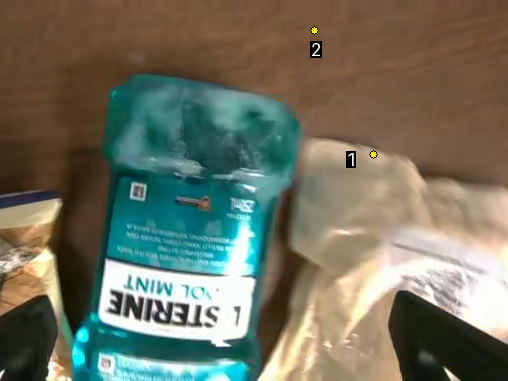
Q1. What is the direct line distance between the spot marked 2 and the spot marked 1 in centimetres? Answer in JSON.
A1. {"value_cm": 6.9}

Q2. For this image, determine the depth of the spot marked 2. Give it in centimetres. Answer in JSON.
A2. {"value_cm": 17.1}

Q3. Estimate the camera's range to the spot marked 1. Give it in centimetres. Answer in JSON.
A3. {"value_cm": 18.3}

